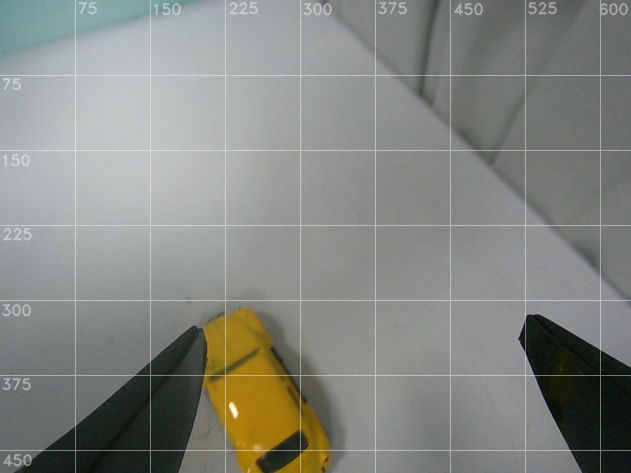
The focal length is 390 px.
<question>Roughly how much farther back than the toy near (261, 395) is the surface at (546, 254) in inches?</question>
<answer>About 3.3 in.</answer>
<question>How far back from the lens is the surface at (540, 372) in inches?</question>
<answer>About 3.6 in.</answer>
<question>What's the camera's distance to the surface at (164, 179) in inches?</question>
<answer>About 12.6 in.</answer>
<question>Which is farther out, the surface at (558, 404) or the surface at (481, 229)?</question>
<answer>The surface at (481, 229).</answer>
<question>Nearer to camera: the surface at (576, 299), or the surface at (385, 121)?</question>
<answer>The surface at (576, 299).</answer>
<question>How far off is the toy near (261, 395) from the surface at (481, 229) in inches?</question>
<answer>About 7.8 in.</answer>
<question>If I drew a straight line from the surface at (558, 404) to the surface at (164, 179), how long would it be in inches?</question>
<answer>About 12.1 in.</answer>
